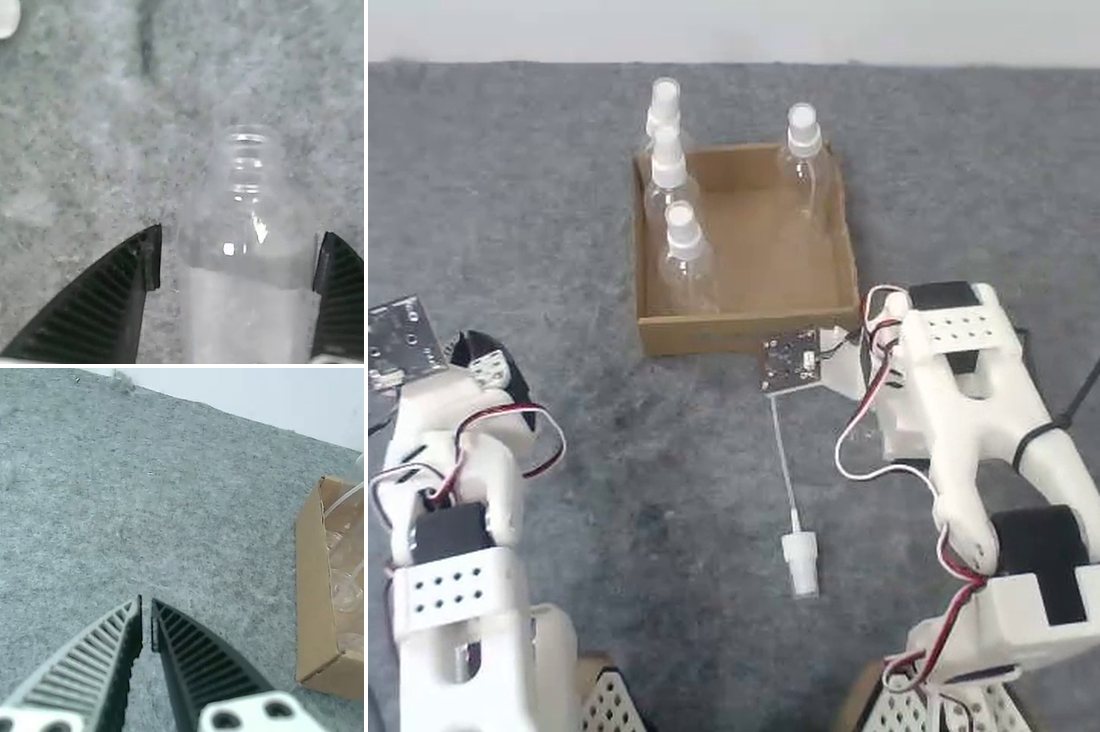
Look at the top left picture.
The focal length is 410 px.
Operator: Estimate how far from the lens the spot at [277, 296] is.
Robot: ~159 mm
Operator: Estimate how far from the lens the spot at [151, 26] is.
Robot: ~116 mm
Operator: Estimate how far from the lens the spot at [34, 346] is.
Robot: ~86 mm
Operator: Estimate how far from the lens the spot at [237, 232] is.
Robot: ~147 mm
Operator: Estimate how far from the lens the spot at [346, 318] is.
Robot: ~92 mm
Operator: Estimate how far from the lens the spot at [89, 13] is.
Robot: ~116 mm
